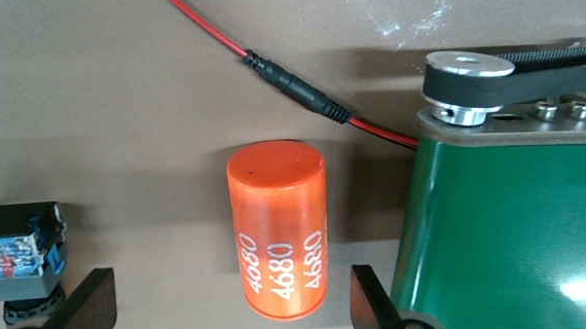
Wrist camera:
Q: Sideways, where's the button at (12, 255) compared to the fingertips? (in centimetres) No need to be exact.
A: left: 11
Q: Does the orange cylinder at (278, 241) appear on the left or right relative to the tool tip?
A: right
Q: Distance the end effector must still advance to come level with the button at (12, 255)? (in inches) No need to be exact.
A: 1
